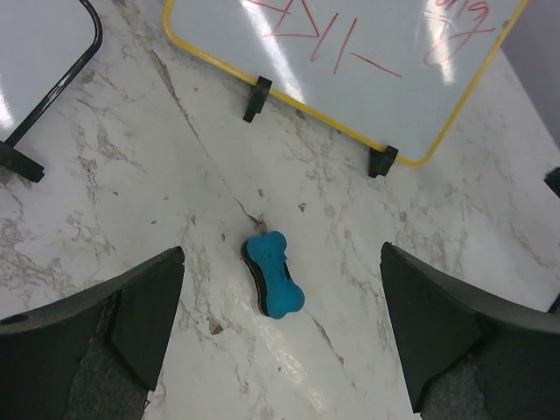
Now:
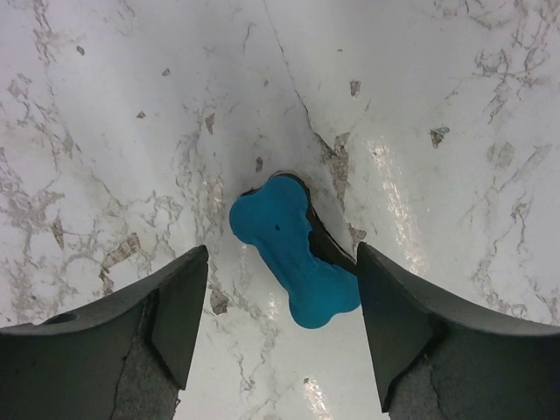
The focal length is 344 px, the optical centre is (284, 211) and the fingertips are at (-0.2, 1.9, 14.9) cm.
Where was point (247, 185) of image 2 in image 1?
[219, 249]
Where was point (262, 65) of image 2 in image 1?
[216, 188]
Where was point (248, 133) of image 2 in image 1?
[214, 222]
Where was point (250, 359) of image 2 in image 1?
[242, 365]
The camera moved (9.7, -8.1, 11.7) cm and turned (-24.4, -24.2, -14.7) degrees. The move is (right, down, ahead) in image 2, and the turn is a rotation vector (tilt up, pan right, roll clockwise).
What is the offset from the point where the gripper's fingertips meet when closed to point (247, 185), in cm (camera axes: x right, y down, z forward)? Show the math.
Same point in image 1: (219, 249)
Lens distortion: small
Without the rotation = (219, 249) rotated by (24.4, 24.2, 14.7) degrees = (380, 98)
Disparity in x = 380 − 247 = 133 px
Pixels from centre = 380 − 284 = 96 px
Depth = (focal length × move right − pixels from centre × move ahead) / disparity = (344 × 9.7 − 96 × 11.7) / 133 = (3336.8 − 1123.2) / 133 = 2213.6 / 133 = 16.6 cm
Right of the camera = (x − centre x) × depth / focal length = (247 − 284) × 16.6 / 344 = -1.8 cm
Down from the camera = (y − centre y) × depth / focal length = (185 − 211) × 16.6 / 344 = -1.3 cm
From the fingertips = (right, down, depth) − fingertips = (-1.8, -1.3, 16.6) − (-0.2, 1.9, 14.9) = (-1.6, -3.2, 1.7) cm
If I closed now, would that point be between the fingertips? no
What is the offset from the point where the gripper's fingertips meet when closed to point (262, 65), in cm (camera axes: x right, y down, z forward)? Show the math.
Same point in image 1: (216, 188)
Lens distortion: small
Without the rotation = (216, 188) rotated by (24.4, 24.2, 14.7) degrees = (396, 25)
Disparity in x = 396 − 262 = 134 px
Pixels from centre = 396 − 284 = 112 px
Depth = (focal length × move right − pixels from centre × move ahead) / disparity = (344 × 9.7 − 112 × 11.7) / 134 = (3336.8 − 1310.4) / 134 = 2026.4 / 134 = 15.1 cm
Right of the camera = (x − centre x) × depth / focal length = (262 − 284) × 15.1 / 344 = -1.0 cm
Down from the camera = (y − centre y) × depth / focal length = (65 − 211) × 15.1 / 344 = -6.4 cm
From the fingertips = (right, down, depth) − fingertips = (-1.0, -6.4, 15.1) − (-0.2, 1.9, 14.9) = (-0.8, -8.3, 0.2) cm
If I closed now, would that point be between the fingertips? no
